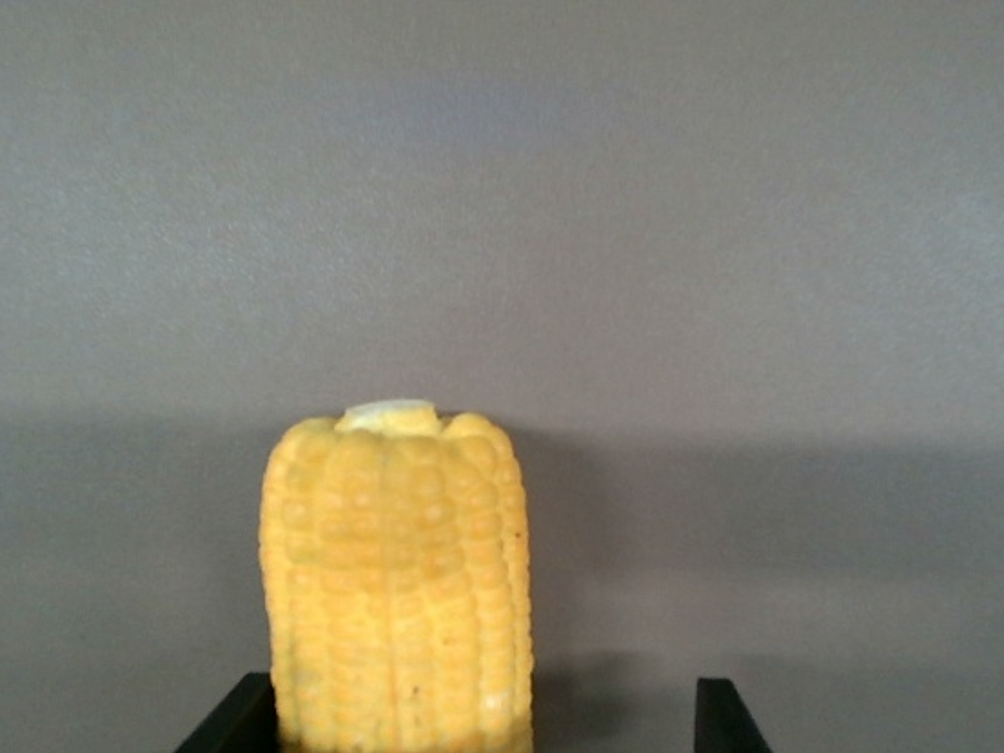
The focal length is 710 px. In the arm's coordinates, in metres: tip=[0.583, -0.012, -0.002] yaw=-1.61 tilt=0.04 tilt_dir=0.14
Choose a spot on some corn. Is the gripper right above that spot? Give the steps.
Corn: at (394, 534)
Spot straight below the gripper: (495, 693)
Error right in the image ~ -0.015 m
Error up in the image ~ 0.045 m
Image right, in the arm's axes = (cos(yaw), sin(yaw)) = (cos(-1.61), sin(-1.61)) = (-0.039, -0.999)
Image up, in the arm's axes = (-sin(yaw), cos(yaw)) = (0.999, -0.039)
Move = error right * image right + error up * image up = -0.015 * (-0.039, -0.999) + 0.045 * (0.999, -0.039) = (0.046, 0.013) m
Target = tip + move = (0.583, -0.012) + (0.046, 0.013) = (0.629, 0.001) m
Distance to move = sqrt(0.046**2 + 0.013**2) = 0.048 m
Lined up (within 0.02 m)? 0.048 >= 0.02, so no
